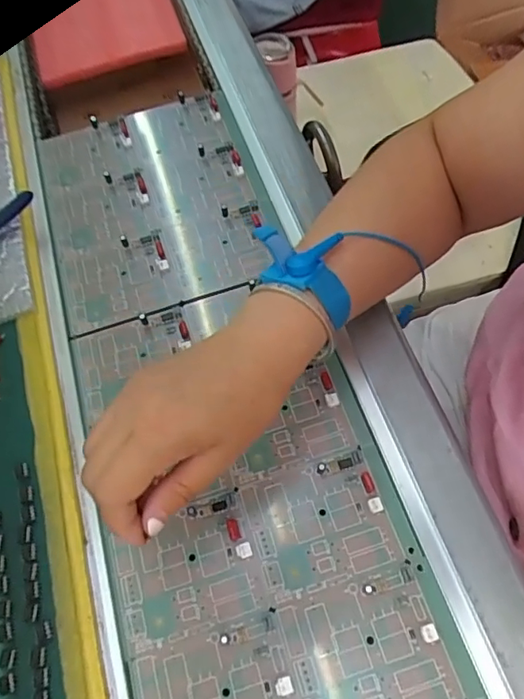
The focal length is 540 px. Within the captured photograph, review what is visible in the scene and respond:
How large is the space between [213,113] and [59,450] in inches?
13.07

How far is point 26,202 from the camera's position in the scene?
1.446ft

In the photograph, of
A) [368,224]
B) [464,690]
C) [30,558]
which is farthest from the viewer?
[368,224]

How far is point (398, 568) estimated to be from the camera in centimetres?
31.7

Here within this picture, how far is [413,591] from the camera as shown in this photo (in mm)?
311

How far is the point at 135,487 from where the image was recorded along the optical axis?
25.1cm

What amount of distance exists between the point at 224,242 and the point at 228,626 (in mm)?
277

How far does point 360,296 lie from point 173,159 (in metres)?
0.24

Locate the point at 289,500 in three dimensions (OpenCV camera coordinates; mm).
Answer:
(17, 95, 341)

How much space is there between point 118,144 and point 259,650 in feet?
1.40

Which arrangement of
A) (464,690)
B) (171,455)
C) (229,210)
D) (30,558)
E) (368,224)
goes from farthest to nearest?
(229,210), (368,224), (30,558), (464,690), (171,455)

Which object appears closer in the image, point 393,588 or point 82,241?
point 393,588

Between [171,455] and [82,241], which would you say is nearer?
[171,455]

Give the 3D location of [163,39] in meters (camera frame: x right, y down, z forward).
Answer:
(-0.130, -0.411, 0.718)

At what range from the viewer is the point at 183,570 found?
1.074 feet

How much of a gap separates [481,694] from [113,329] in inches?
12.78

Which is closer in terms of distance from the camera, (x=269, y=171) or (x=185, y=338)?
(x=185, y=338)

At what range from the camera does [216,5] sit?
58.8 cm

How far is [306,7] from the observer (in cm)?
96.1

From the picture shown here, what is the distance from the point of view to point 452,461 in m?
0.33

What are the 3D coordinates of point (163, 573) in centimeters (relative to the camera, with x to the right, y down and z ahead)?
(-6.0, 13.6, 32.8)

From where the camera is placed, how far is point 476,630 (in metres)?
0.29
